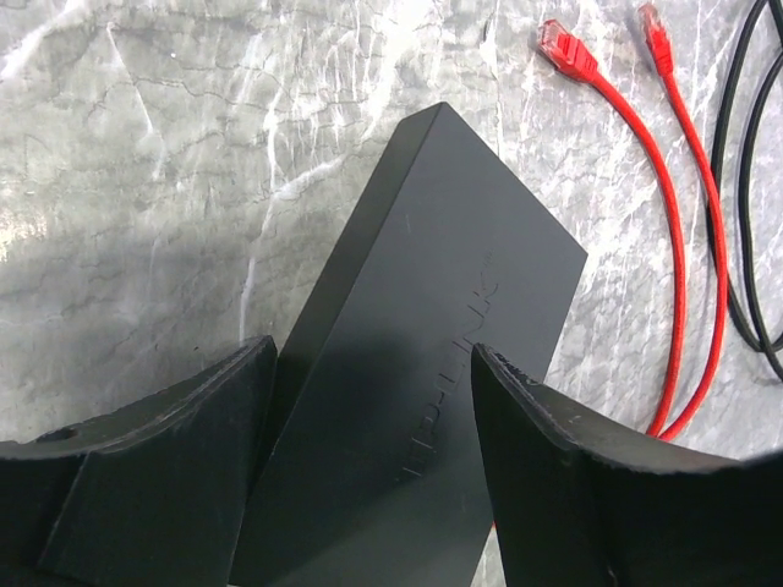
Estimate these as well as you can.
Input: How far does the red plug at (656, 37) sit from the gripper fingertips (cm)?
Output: 27.5 centimetres.
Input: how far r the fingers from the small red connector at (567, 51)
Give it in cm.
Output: 18.3 centimetres.
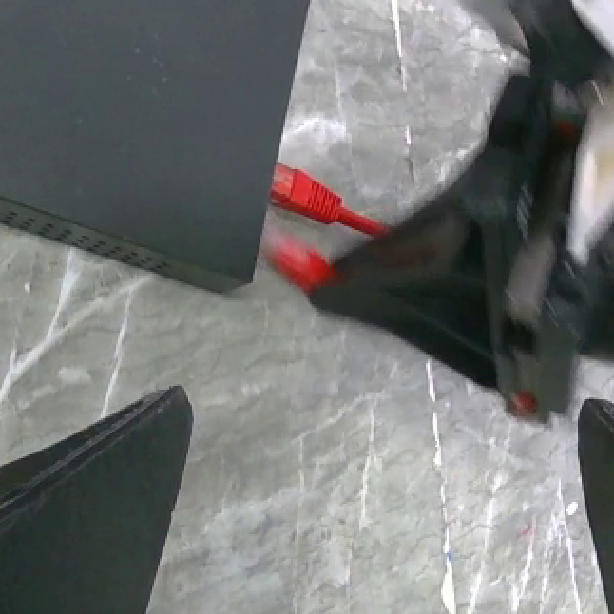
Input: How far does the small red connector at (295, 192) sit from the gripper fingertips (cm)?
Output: 13.6 centimetres.
